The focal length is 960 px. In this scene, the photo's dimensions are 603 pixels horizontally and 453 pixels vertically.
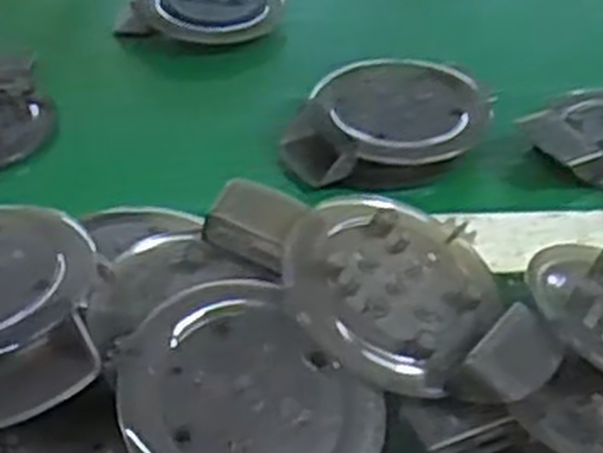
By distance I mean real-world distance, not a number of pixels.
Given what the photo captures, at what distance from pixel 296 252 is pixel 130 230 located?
3.53 inches

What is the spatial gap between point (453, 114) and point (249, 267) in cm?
16.9

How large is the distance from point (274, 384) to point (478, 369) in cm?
7.0

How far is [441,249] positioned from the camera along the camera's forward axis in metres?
0.391

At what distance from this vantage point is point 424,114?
49.2 cm

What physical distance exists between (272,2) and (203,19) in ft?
0.154

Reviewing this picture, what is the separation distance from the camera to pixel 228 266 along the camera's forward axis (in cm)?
37.3

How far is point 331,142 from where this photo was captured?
48.0 cm

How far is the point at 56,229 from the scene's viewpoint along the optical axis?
1.200 feet

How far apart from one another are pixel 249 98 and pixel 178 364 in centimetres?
31.5

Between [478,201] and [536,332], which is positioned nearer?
[536,332]

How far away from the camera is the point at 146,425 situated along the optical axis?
12.27 inches

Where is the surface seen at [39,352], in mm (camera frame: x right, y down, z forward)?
(-93, 45, 334)

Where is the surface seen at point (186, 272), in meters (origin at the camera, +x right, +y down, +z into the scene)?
(-0.044, 0.018, 0.369)

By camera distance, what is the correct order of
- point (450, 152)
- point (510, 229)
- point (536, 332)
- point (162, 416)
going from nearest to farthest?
point (162, 416)
point (536, 332)
point (510, 229)
point (450, 152)

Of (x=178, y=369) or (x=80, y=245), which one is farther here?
(x=80, y=245)

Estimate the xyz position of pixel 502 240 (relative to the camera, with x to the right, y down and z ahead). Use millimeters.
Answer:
(89, 7, 440)

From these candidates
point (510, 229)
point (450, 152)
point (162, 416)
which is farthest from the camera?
point (450, 152)

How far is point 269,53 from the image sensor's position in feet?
2.020

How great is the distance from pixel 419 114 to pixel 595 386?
190 millimetres

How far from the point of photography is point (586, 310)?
1.194 feet

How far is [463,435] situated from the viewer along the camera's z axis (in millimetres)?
339

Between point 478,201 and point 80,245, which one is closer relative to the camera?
point 80,245
